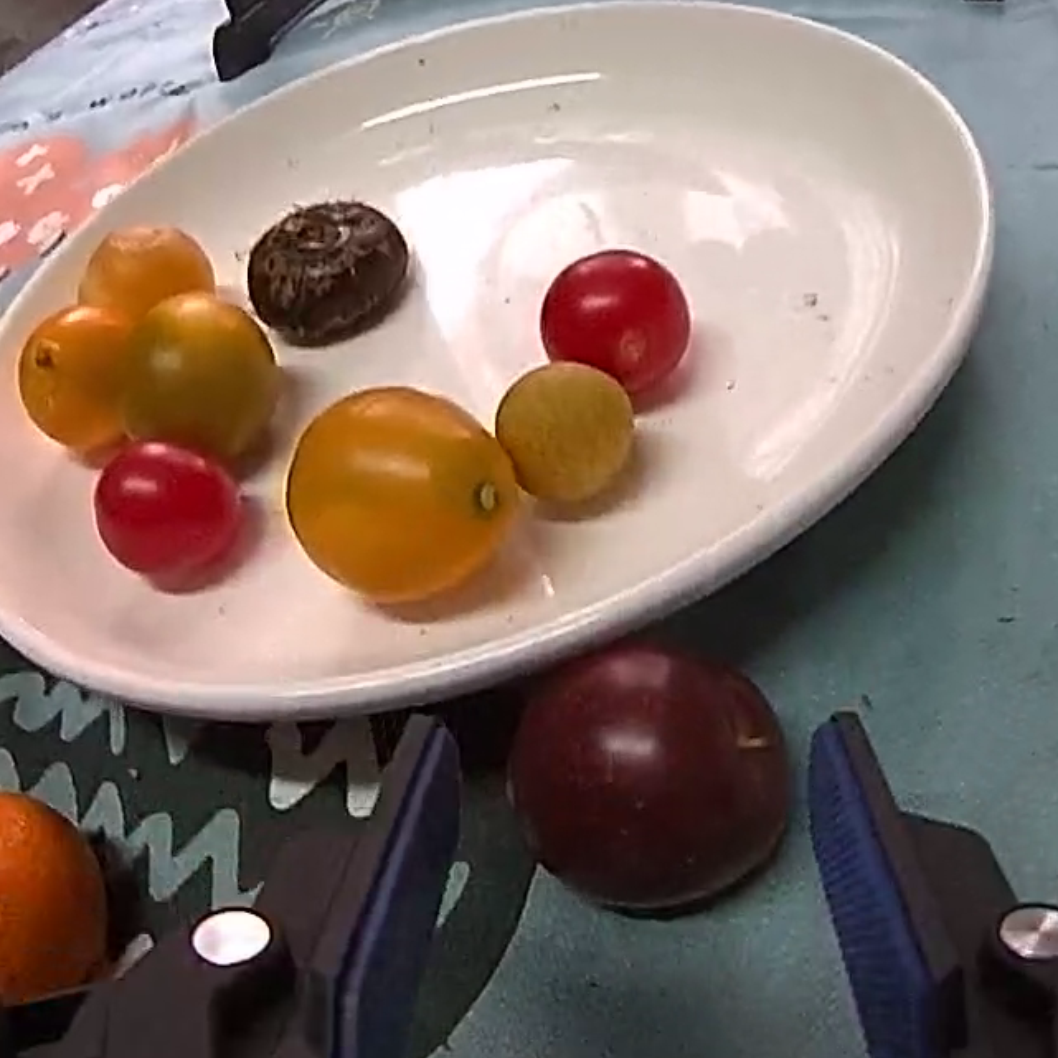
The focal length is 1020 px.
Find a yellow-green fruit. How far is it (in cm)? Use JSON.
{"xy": [566, 418], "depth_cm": 18.2}
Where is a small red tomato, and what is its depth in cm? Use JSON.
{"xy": [613, 306], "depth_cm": 19.6}
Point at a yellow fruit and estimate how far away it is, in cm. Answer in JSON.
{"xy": [200, 382], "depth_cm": 20.2}
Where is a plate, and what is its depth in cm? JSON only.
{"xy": [778, 157], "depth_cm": 26.0}
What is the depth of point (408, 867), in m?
0.09
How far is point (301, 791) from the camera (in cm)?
16.9
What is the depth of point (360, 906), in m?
0.08
